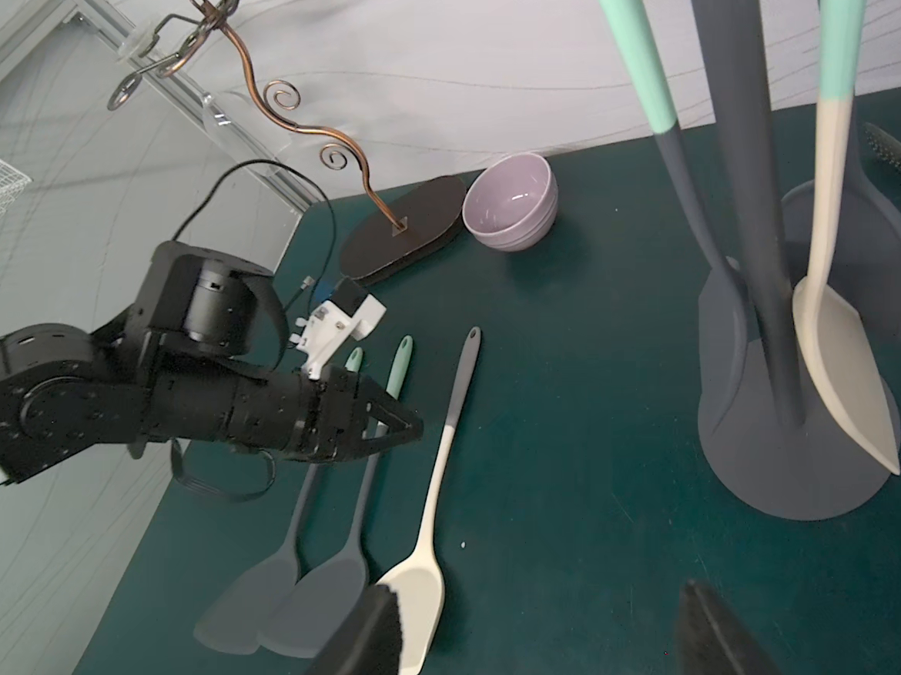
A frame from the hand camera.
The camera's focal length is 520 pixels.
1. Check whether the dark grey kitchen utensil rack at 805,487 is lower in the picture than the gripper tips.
No.
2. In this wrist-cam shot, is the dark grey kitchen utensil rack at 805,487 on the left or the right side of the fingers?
Right.
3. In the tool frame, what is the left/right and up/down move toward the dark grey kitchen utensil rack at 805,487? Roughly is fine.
Right by 8 inches, down by 7 inches.
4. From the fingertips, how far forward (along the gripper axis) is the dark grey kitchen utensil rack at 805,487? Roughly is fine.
9 inches.
